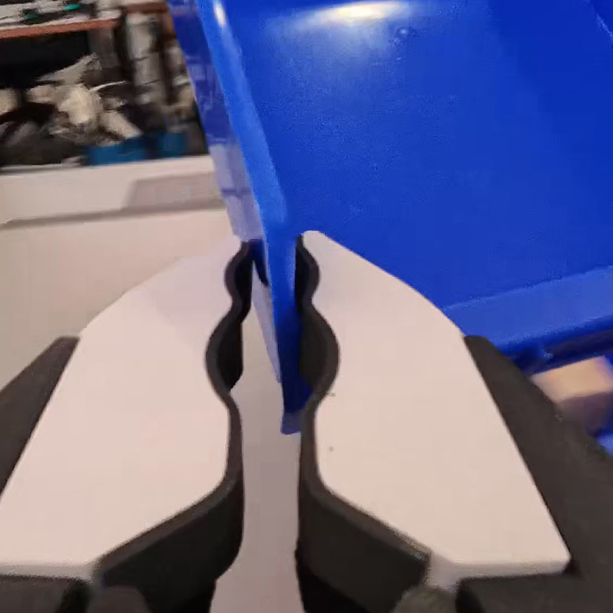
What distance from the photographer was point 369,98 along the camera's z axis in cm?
23.1

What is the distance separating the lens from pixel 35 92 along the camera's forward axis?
3.118 metres

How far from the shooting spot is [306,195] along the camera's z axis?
210mm

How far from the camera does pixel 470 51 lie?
24.5 centimetres

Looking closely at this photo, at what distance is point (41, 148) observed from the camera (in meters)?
2.658
